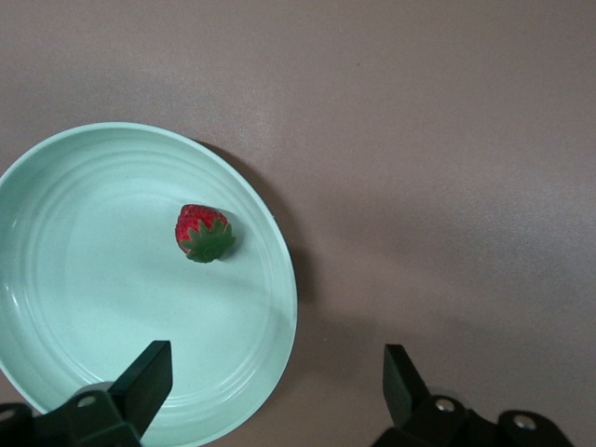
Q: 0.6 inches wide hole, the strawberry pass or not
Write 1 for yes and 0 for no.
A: 0
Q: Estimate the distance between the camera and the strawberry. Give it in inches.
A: 7.6 inches.
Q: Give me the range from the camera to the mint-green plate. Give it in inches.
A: 9.2 inches.
